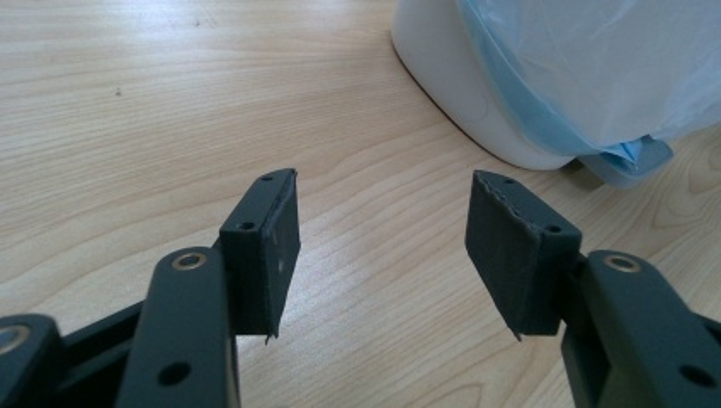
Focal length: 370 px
### Estimate how far pixel [126, 181] lies from pixel [473, 245] in the physical scene. Answer in a sentence.
Going straight from pixel [473, 245] to pixel [126, 181] covers 15.0 centimetres.

### What's the as-the-crow-flies distance from pixel [135, 383] to pixel [516, 288]? Answer in a sentence.
The 3D distance between pixel [135, 383] and pixel [516, 288] comes to 7.6 centimetres.

### I'd like to know the distance between pixel [24, 158] and pixel [402, 330]. Answer in a sentence.
A straight line from pixel [24, 158] to pixel [402, 330] would be 17.9 centimetres long.

### I wonder if pixel [402, 330] is further away from the camera than pixel [439, 169]. Return a boolean.
false

